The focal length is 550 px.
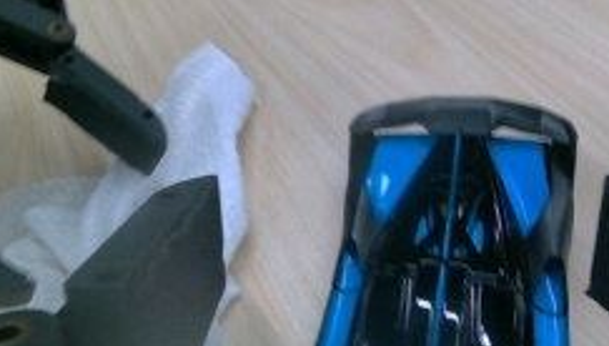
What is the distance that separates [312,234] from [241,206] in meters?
0.03

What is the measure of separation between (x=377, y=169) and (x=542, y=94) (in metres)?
0.09

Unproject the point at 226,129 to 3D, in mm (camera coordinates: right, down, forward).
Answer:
(-30, -17, 222)

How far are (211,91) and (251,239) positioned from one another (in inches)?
2.71

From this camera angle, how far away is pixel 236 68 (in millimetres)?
240

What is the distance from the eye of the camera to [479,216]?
14.6 cm

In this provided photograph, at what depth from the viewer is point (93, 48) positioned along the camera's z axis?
29.4 cm

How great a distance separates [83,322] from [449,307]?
0.287 ft

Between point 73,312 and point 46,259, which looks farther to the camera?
point 46,259

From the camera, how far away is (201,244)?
8.7 centimetres

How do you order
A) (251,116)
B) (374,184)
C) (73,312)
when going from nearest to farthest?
(73,312), (374,184), (251,116)

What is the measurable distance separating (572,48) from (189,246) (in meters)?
0.20

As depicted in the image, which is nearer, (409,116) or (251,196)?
(409,116)

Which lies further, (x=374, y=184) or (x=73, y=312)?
(x=374, y=184)

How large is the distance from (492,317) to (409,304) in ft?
0.07

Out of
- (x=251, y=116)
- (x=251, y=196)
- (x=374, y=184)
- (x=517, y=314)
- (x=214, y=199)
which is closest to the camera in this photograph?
(x=214, y=199)

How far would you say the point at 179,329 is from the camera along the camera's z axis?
78 mm

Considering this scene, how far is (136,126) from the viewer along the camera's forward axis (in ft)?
0.63

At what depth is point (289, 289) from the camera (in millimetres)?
179

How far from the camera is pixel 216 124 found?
222 mm

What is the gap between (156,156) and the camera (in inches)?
8.06

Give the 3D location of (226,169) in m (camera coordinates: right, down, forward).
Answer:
(-0.029, -0.001, 0.211)

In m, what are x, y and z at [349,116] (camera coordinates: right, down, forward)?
(0.019, -0.023, 0.222)
